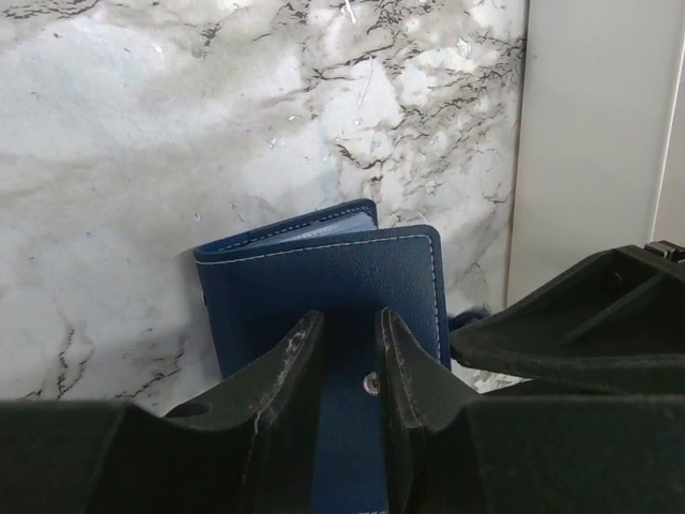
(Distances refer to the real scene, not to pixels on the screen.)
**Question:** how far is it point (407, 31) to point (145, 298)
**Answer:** 14.6 cm

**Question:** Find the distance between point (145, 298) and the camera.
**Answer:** 14.1 cm

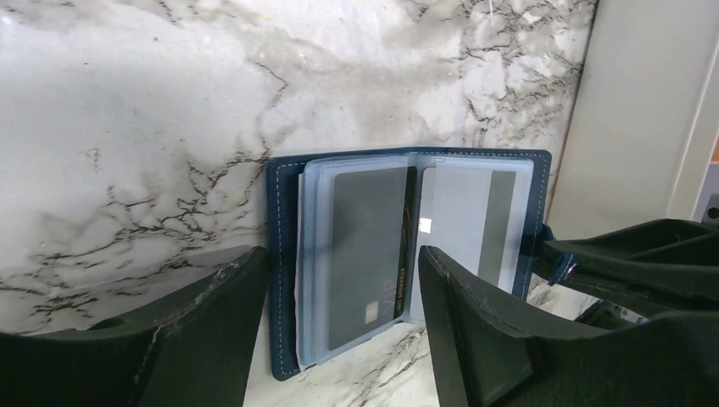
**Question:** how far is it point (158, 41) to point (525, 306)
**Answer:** 12.9 cm

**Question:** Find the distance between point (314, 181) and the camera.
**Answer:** 14.8 cm

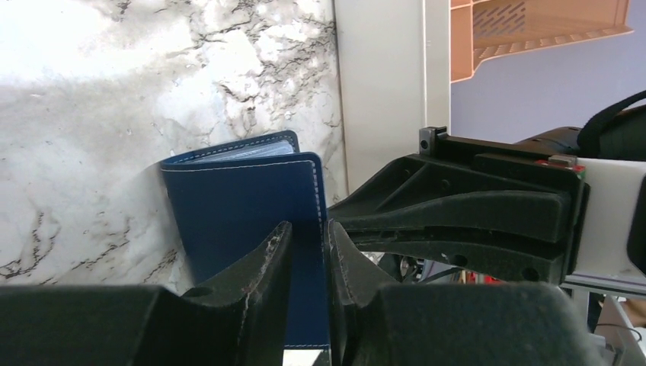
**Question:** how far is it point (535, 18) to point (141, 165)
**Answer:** 66.4 cm

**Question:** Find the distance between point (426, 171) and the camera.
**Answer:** 19.6 cm

